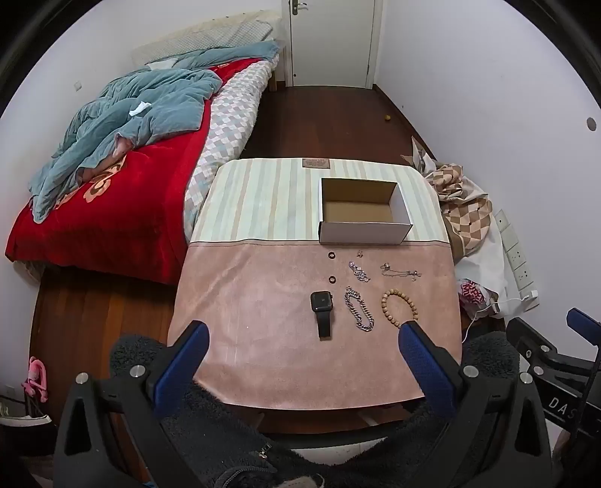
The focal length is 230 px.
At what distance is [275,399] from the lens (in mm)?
324

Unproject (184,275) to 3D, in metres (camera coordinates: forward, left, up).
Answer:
(0.435, 0.245, -0.043)

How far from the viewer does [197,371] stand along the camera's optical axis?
341 mm

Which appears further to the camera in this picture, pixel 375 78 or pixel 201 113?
pixel 375 78

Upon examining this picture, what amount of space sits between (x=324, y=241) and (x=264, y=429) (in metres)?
0.709

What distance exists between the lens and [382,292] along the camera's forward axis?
1.366ft

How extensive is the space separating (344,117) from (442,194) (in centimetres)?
118.3

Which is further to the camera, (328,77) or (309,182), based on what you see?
(328,77)

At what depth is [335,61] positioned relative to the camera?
5.621 feet

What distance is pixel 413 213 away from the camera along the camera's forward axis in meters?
0.513

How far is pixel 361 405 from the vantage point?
31.6 cm

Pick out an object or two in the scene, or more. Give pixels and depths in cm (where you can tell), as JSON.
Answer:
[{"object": "wooden bead bracelet", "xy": [399, 304]}, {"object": "silver chain bracelet", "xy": [360, 309]}, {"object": "thin silver chain", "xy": [393, 273]}, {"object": "table", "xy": [240, 195], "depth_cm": 54.2}, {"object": "door", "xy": [331, 41]}, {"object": "black smartwatch", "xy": [321, 305], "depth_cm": 35.8}]

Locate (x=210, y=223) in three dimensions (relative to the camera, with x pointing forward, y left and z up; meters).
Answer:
(0.499, 0.212, 0.072)

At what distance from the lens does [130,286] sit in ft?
2.935

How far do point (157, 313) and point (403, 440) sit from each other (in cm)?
99.1

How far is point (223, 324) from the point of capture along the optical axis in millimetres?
388

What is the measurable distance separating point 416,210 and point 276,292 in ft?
1.282
